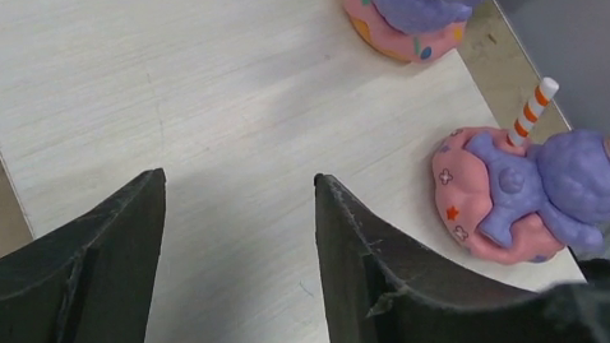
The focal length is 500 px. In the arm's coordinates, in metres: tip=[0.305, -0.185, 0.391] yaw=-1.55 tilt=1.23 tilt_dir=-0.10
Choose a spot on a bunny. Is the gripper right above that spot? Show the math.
Bunny: pixel (550, 184)
Where the gripper would land: (212, 198)
Offset right in the picture: about 0.119 m
Offset up in the picture: about 0.006 m
Picture right, in the arm's axes = (cos(yaw), sin(yaw)) = (cos(-1.55), sin(-1.55)) = (0.021, -1.000)
Picture up, in the arm's axes = (-sin(yaw), cos(yaw)) = (1.000, 0.021)
Move = offset right * picture right + offset up * picture up = 0.119 * (0.021, -1.000) + 0.006 * (1.000, 0.021) = (0.008, -0.119) m
Goal = tip + move = (0.305, -0.185) + (0.008, -0.119) = (0.313, -0.304) m
Distance to move = sqrt(0.008^2 + (-0.119)^2) = 0.119 m
Lined up (within 0.02 m)? 0.119 >= 0.02, so no
